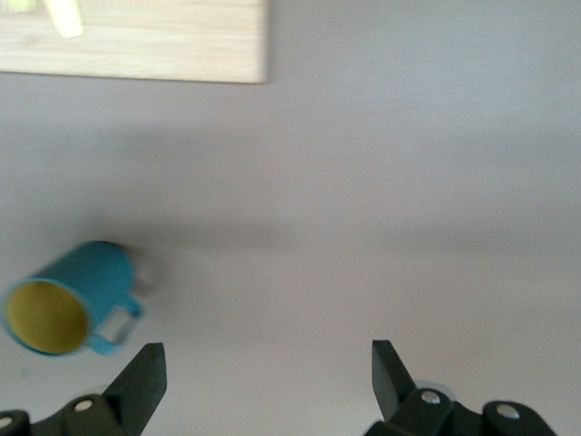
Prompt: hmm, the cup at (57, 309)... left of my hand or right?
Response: left

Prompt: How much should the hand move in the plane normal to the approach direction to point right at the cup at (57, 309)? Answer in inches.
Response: left by 8.9, down by 2.1

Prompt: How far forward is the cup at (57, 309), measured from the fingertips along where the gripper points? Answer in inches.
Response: 7.4

